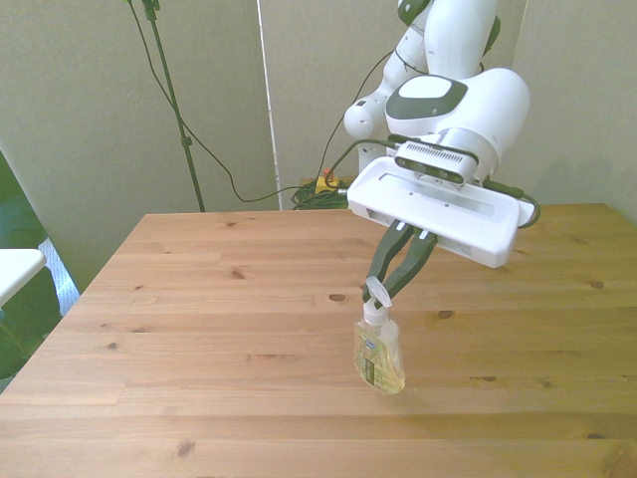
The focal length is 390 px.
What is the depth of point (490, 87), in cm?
47.2
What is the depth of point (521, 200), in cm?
42.2
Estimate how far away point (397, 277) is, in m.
0.41
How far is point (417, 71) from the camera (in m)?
0.49
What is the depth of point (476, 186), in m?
0.43
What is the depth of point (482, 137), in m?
0.45
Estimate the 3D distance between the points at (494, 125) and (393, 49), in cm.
26.9
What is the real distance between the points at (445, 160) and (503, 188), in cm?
7.1
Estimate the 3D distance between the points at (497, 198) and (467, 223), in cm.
4.3
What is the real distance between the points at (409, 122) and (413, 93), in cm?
3.8
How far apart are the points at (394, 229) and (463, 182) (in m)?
0.09
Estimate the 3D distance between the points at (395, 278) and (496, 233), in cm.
11.0
